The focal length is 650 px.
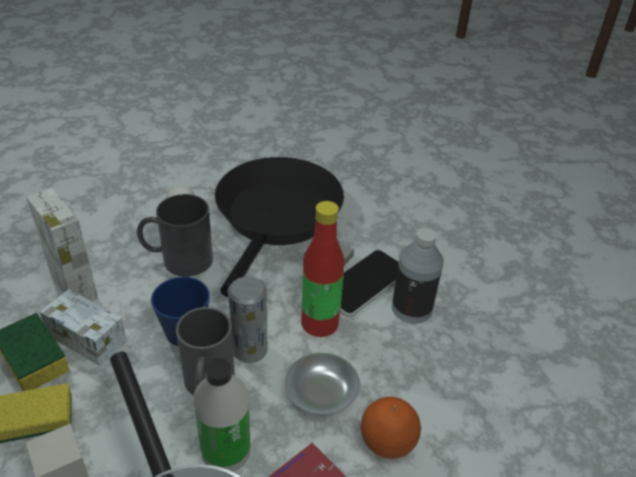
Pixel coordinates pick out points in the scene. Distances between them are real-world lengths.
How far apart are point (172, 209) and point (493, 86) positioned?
0.952 m

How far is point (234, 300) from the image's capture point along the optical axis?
883 millimetres

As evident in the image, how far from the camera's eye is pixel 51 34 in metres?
1.785

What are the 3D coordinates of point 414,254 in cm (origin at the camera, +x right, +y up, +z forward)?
(14.4, -2.4, 96.7)

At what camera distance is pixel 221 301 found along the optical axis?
1058mm

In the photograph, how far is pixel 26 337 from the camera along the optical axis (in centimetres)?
93.6

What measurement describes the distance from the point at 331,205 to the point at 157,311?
0.962ft

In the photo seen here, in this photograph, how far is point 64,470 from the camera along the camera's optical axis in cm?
77.9

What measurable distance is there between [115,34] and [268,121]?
624 millimetres

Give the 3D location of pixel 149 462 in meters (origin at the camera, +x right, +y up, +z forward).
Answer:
(-0.191, -0.254, 0.738)

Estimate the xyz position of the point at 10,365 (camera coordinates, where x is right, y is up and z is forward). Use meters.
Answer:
(-0.424, -0.175, 0.899)

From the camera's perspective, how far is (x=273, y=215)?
122.5 cm

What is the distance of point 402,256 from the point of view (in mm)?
984

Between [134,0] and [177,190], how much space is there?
42.14 inches

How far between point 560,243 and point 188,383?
720 millimetres

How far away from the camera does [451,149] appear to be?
142.9 cm

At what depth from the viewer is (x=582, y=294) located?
43.46 inches

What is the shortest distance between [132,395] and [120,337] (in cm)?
20.3
